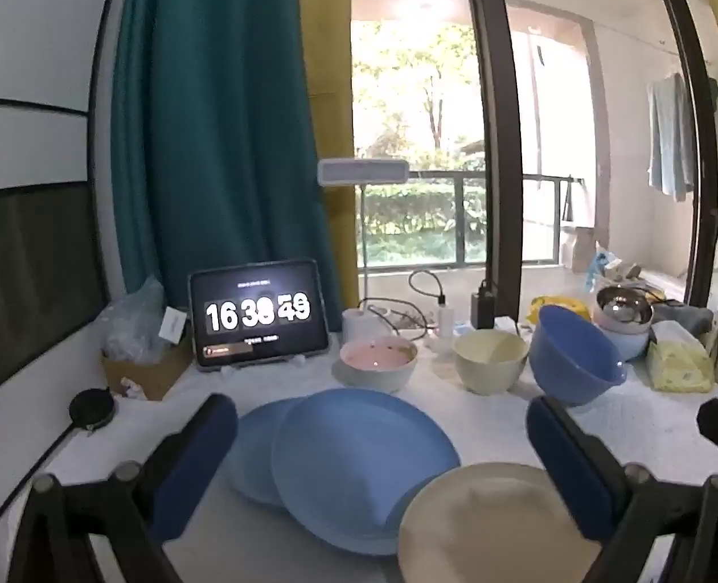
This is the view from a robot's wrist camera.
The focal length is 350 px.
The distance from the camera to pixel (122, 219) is 22 inches.
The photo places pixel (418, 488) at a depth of 12 inches.
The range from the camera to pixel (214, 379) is 22 inches.
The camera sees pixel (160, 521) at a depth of 2 inches.
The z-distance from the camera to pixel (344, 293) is 27 inches.
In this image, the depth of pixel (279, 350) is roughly 24 inches.
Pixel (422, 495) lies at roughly 10 inches from the camera.
